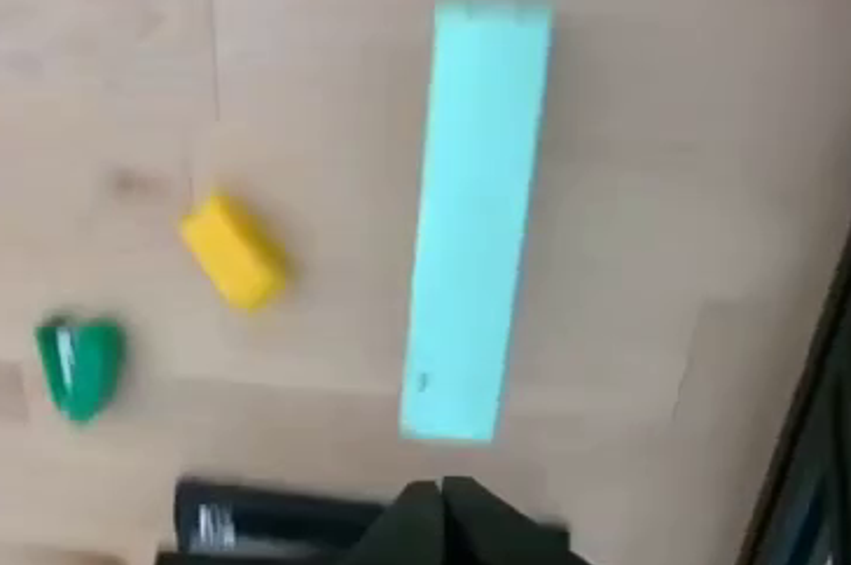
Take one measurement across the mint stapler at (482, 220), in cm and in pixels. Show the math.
Actual size ≈ 2.8 cm
Edge pixels: (420, 214), (527, 225)
Apparent size = √((527 - 420)² + (225 - 214)²) = 108 px
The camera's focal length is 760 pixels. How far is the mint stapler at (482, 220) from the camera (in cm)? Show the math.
Distance = focal length · actual size / apparent size = 760 · 2.8 / 108 = 19.7 cm
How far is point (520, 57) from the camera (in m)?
0.18
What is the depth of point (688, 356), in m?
0.25
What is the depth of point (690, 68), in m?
0.21
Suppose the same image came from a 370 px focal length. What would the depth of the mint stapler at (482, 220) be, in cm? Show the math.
Distance = focal length · actual size / apparent size = 370 · 2.8 / 108 = 9.6 cm
